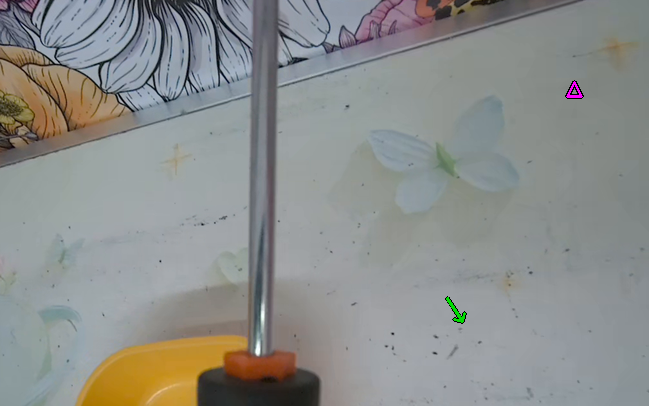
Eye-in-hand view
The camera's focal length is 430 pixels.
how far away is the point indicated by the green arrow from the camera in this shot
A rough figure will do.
Around 0.31 metres
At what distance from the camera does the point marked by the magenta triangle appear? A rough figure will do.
Around 0.38 metres
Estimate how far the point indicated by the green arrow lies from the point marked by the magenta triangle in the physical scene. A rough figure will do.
Around 0.19 metres
